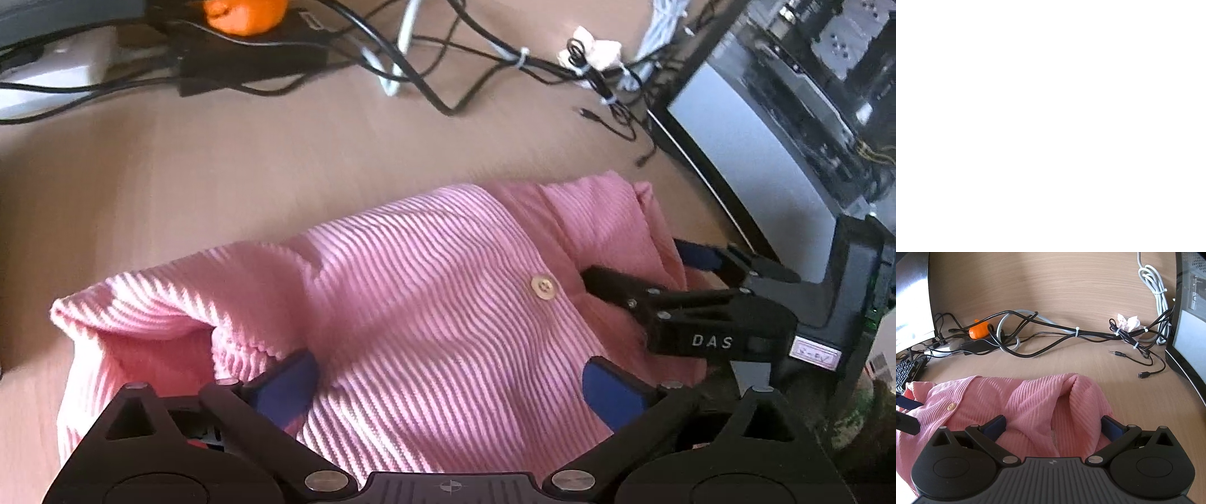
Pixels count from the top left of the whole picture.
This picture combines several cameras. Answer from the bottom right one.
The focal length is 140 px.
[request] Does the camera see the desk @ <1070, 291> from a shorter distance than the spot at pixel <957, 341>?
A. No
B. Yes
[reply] B. Yes
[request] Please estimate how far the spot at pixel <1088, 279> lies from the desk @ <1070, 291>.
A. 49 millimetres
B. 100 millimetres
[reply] A. 49 millimetres
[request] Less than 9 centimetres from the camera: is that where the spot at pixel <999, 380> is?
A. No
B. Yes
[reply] A. No
